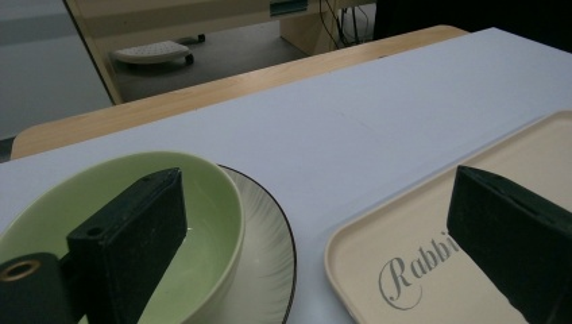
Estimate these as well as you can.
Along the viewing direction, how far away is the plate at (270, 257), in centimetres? 20.3 centimetres or so.
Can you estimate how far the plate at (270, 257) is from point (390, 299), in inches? Around 3.3 inches.
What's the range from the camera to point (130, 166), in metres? That's 0.188 metres.
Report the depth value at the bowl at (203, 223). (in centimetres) I'd estimate 20.4 centimetres.
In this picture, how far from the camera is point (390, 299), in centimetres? 19.4 centimetres or so.
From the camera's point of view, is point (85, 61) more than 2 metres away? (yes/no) No
